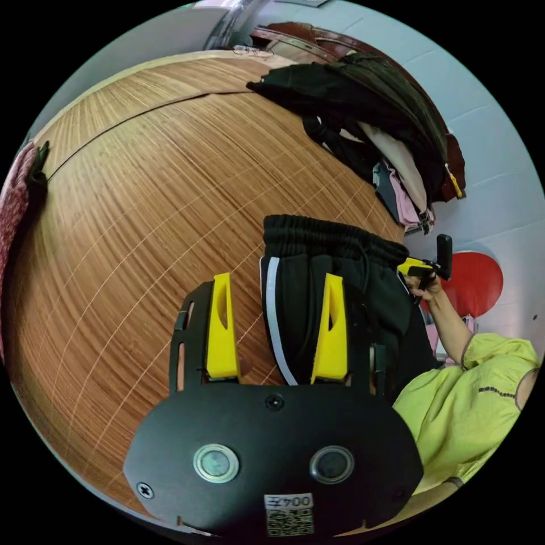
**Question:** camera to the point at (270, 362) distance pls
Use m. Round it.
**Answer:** Roughly 0.20 meters from the viewpoint.

